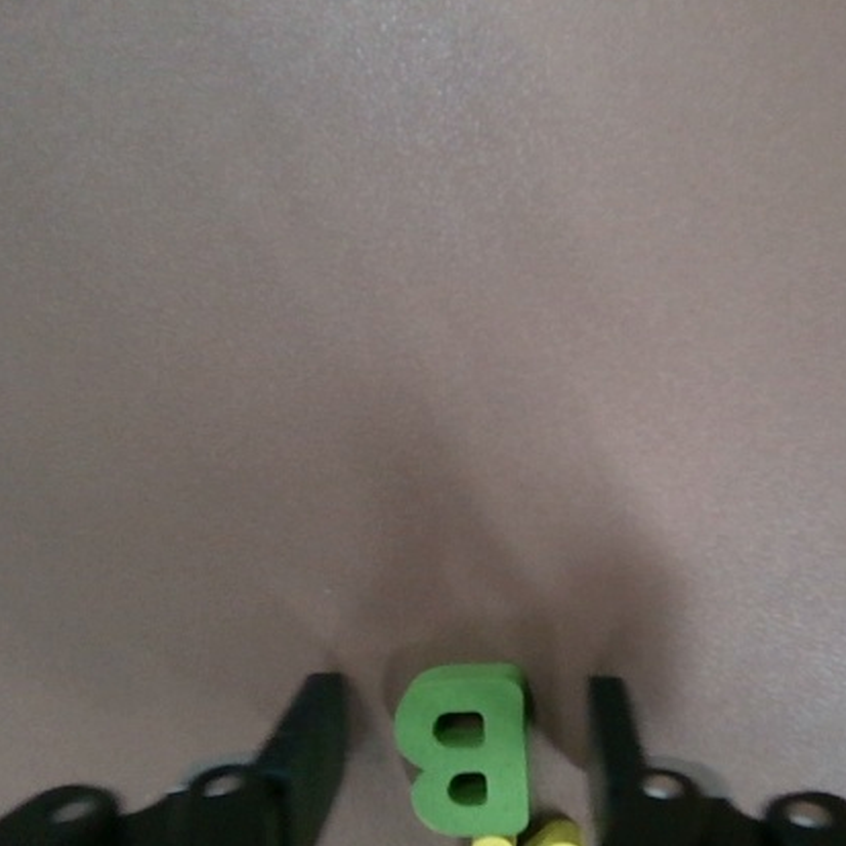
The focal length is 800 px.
The distance between the camera and the small green letter at [459, 717] comes out to 154mm.
The longest measurement of the small green letter at [459, 717] is around 32mm.
The width of the small green letter at [459, 717] is 23mm.
